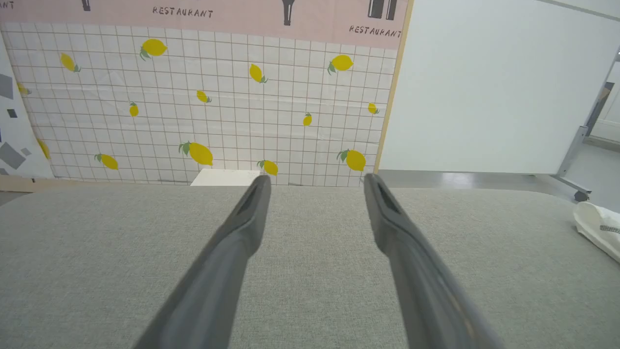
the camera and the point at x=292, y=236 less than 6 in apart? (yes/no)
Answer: no
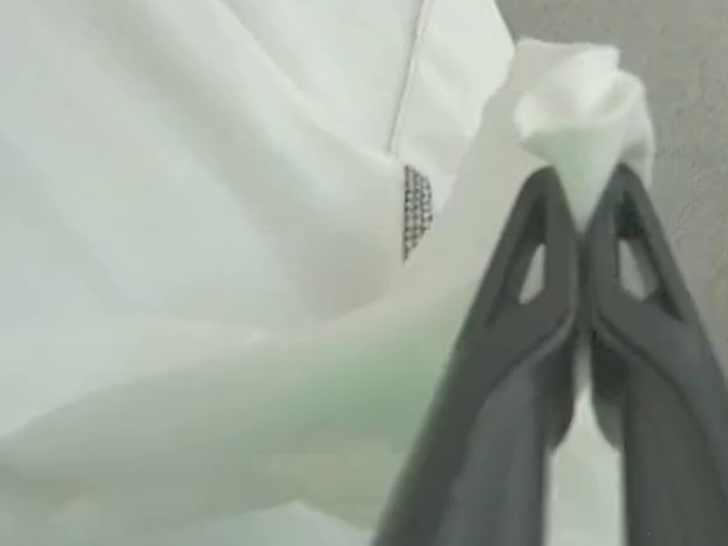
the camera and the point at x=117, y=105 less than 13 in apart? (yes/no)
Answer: yes
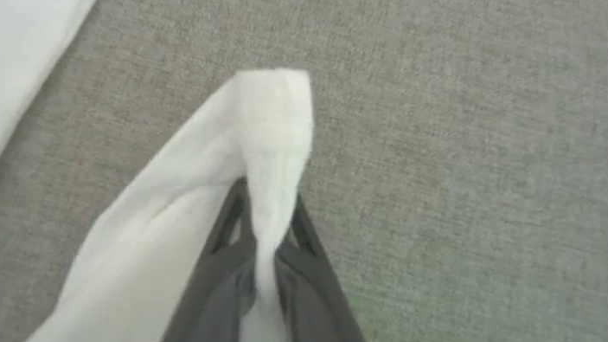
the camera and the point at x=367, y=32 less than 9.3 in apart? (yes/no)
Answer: yes
